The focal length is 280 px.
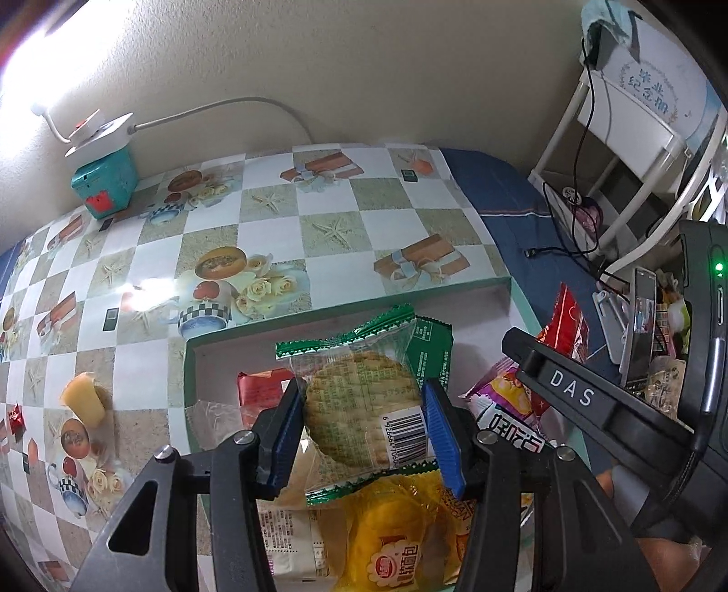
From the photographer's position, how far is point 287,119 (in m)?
0.310

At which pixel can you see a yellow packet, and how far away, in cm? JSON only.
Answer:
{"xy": [401, 547], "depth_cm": 11.1}

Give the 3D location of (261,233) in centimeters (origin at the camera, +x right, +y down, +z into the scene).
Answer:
(-10.4, -8.1, 26.5)

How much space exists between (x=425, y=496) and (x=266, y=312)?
183 millimetres

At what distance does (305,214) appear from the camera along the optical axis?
28.4 cm

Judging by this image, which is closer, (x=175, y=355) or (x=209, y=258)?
(x=175, y=355)

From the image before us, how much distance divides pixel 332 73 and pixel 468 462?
41.2 centimetres

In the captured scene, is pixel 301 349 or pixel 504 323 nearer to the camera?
pixel 301 349

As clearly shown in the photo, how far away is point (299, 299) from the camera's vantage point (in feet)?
0.770

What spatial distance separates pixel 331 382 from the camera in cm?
10.7

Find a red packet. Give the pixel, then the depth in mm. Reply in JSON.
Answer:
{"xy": [262, 387], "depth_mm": 170}

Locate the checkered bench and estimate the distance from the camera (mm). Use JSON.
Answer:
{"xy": [282, 219], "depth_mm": 277}

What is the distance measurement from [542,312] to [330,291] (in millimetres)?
233

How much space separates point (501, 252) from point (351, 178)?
8.13 inches

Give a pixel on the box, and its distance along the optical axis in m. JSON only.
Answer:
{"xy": [346, 314], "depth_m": 0.215}

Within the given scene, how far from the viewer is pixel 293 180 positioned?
1.016 feet

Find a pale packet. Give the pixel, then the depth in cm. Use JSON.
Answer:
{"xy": [287, 538], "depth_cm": 13.0}

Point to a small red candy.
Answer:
[16,417]

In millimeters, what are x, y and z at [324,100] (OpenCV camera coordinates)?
(-53, -290, 299)

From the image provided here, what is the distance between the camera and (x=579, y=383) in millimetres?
76

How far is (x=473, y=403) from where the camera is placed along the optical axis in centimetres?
18.4

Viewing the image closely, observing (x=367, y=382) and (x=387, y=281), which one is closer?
(x=367, y=382)

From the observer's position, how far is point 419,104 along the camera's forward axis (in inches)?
13.03
